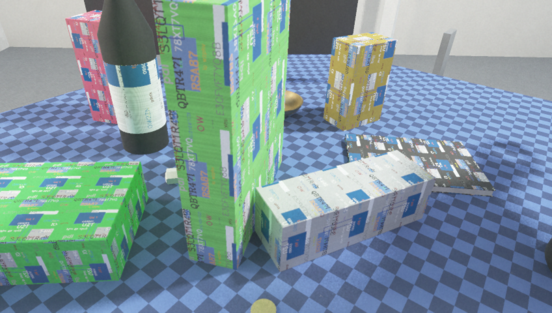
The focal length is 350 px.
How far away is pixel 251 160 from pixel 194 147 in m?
0.079

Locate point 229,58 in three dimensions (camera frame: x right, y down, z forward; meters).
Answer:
(-0.035, -0.073, 0.260)

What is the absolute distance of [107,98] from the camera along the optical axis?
0.634 metres

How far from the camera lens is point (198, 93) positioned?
0.926ft

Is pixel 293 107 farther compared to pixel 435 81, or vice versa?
pixel 435 81

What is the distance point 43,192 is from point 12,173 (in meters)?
0.063

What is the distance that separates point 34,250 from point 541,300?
52.2cm

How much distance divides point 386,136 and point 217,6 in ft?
1.529

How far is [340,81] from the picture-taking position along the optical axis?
2.102ft

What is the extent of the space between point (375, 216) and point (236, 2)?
0.286 m

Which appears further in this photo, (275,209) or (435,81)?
(435,81)

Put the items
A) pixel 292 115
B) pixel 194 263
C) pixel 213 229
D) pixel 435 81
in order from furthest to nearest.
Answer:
pixel 435 81, pixel 292 115, pixel 194 263, pixel 213 229

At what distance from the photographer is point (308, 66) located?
98.0 cm

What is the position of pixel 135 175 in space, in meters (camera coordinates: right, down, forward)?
(-0.173, 0.023, 0.430)

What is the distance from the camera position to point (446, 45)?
229.1 cm

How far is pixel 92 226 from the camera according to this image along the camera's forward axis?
35.3 cm

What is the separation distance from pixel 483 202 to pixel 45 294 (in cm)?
56.1

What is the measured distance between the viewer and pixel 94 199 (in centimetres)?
38.8

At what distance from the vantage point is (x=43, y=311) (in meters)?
0.341

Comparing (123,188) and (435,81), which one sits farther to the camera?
(435,81)

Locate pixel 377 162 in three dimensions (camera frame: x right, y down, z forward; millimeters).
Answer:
(133, 8, 458)

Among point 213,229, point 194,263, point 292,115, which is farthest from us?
point 292,115

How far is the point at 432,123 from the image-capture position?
2.339 ft
